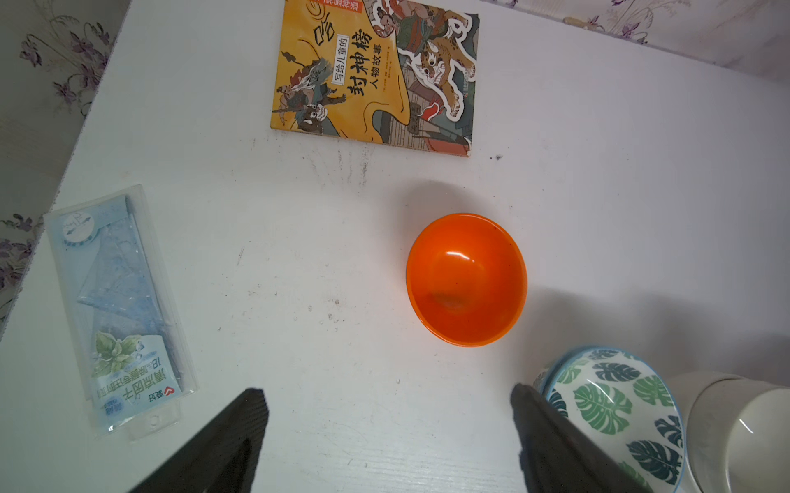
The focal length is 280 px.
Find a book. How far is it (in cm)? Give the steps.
Position in the image: (377, 62)
Opposite edges: (278, 58), (474, 83)
Span in the image = sqrt((474 - 278)^2 + (83 - 58)^2) = 198 px
Actual span: about 23.0 cm
Distance from the camera = focal length * actual span / span in the image = 280 * 23.0 / 198 = 32.5 cm
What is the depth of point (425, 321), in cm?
23.6
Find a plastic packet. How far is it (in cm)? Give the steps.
Position in the image: (127, 337)
Opposite edges: (88, 202), (152, 431)
Span in the image = sqrt((152 - 88)^2 + (431 - 202)^2) = 238 px
Actual span: about 21.7 cm
Distance from the camera = focal length * actual span / span in the image = 280 * 21.7 / 238 = 25.5 cm
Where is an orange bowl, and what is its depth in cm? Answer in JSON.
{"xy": [465, 268], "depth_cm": 29.4}
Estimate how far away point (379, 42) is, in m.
0.327
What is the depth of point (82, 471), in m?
0.242
